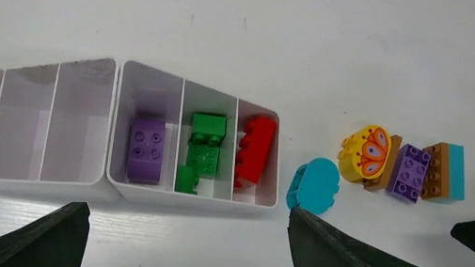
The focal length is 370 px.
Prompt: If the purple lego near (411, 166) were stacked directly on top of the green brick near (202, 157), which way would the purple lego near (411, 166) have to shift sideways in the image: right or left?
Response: Left

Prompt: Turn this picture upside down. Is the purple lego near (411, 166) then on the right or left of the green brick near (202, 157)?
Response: Left

